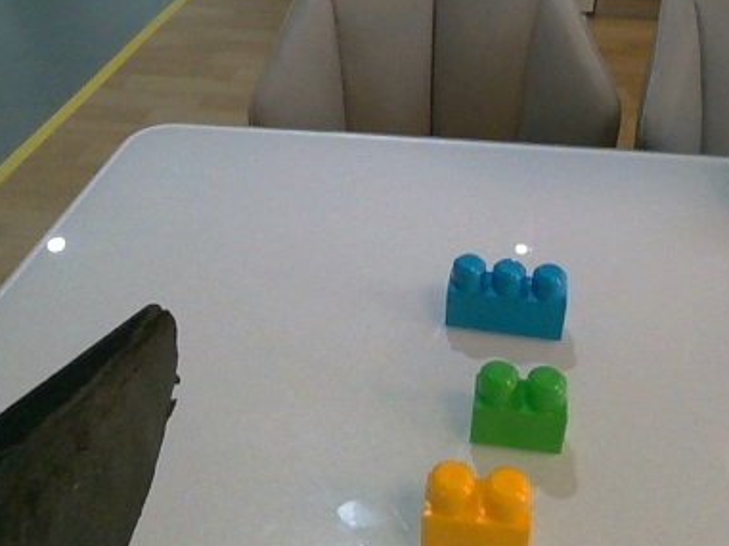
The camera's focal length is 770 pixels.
Q1. From the fingertips, how far forward (along the gripper axis) is the yellow block seen at 475,514? A rough figure will do. Spell it out.
A1. Twenty centimetres.

